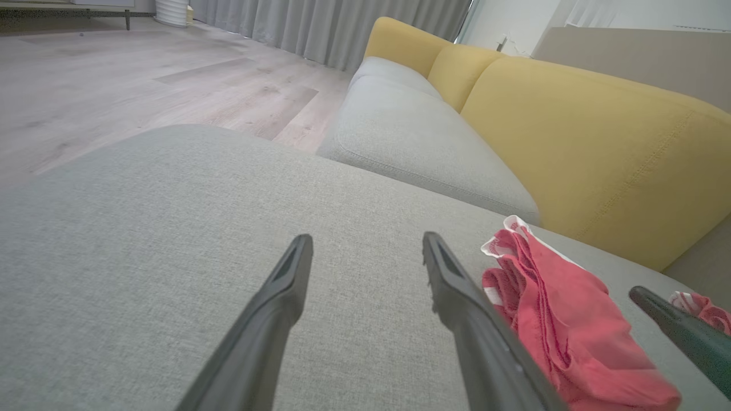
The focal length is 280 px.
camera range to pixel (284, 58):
114.1 in.
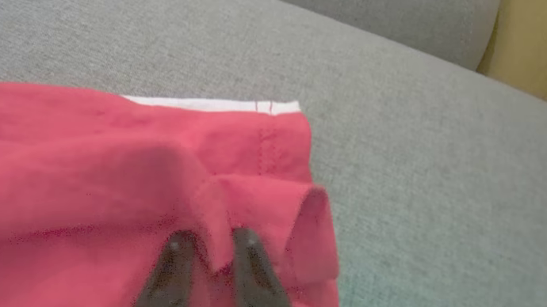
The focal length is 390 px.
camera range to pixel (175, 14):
8.1 in.
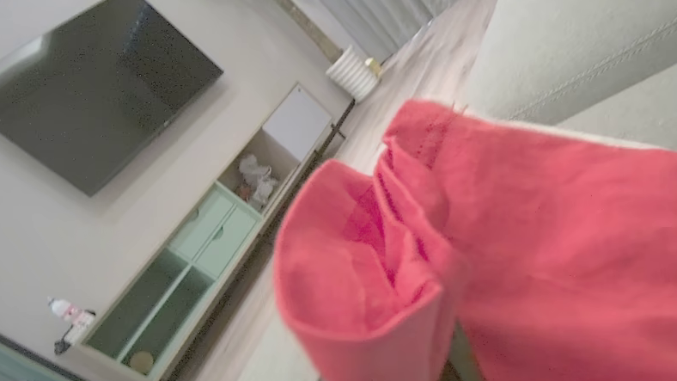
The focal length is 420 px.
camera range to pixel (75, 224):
87.3 in.
